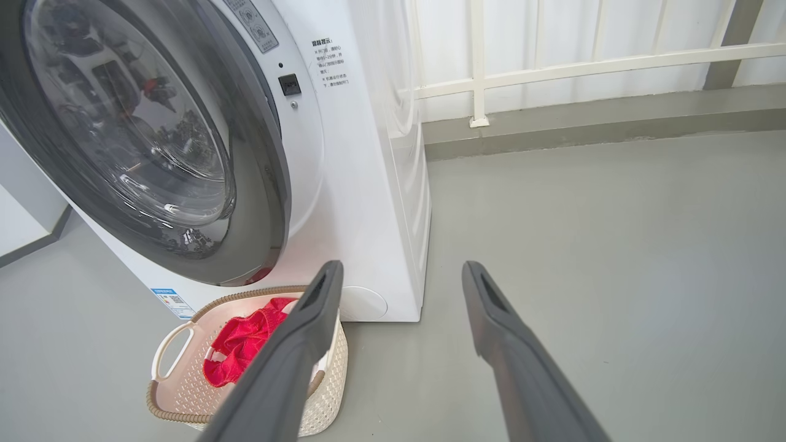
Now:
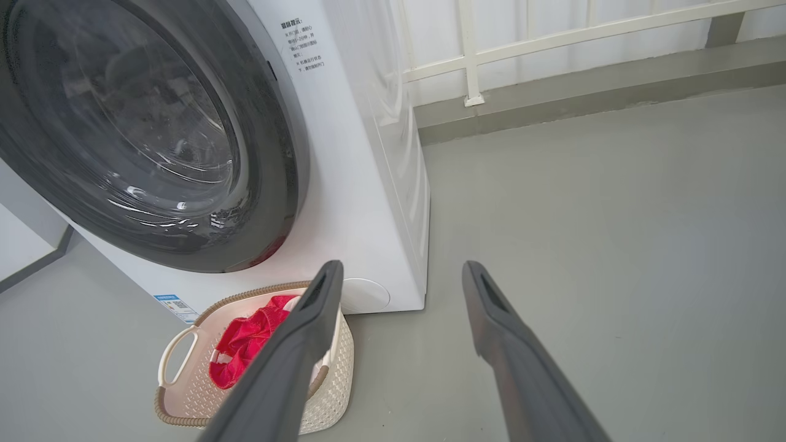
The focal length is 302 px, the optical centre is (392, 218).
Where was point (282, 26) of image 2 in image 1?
[313, 43]
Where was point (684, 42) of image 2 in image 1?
[684, 83]
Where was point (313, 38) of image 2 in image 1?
[341, 57]
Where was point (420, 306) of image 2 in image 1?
[416, 318]
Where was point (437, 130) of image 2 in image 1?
[442, 147]
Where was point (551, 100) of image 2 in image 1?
[553, 128]
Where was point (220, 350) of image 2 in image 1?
[215, 348]
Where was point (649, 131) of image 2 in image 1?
[646, 165]
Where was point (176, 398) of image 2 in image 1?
[168, 393]
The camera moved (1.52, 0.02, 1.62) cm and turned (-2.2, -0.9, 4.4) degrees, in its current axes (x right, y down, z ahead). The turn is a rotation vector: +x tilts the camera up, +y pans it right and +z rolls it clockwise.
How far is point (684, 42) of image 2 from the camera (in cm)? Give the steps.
Match in image 1: (684, 83)
Lens distortion: too large to triangulate
Depth by eye ≈ 100.0 cm
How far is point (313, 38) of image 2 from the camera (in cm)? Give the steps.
Match in image 1: (341, 57)
Lens distortion: small
With the camera's turn undone = (341, 57) rotated by (2.2, 0.9, -4.4) degrees = (332, 47)
Shift in x = 332 − 313 = 19 px
Pixels from centre = 332 − 392 = -60 px
Depth = (focal length × move right − pixels from centre × move ahead) / shift = (302 × 1.52 − (-60) × 1.62) / 19 = (459.04 − (-97.2)) / 19 = 556.24 / 19 = 29.3 cm
